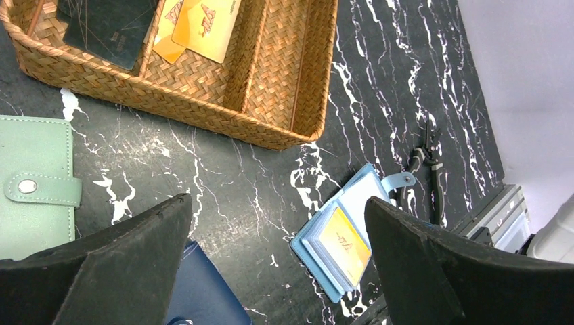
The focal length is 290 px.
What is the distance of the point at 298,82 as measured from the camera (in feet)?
1.174

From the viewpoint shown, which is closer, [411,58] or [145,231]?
[145,231]

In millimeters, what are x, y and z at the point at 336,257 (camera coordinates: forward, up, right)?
(344, -108, 64)

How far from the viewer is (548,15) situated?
53.0 cm

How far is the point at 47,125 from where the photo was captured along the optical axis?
0.708ft

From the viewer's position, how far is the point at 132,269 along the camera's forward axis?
3.54 inches

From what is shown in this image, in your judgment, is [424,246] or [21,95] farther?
[21,95]

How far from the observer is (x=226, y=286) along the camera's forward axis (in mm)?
282

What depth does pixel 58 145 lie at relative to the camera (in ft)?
0.714

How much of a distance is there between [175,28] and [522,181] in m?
0.779

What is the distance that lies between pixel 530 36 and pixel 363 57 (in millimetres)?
389

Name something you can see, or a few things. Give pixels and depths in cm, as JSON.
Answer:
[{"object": "basket", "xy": [202, 108], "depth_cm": 24.0}]

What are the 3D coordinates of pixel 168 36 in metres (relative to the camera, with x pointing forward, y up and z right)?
(0.279, 0.123, -0.108)

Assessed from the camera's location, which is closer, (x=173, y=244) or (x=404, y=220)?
(x=404, y=220)

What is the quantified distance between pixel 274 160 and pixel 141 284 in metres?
0.248

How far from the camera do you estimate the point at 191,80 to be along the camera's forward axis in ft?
0.953

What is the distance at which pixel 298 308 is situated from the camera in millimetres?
337

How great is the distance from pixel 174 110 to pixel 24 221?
13.0 centimetres
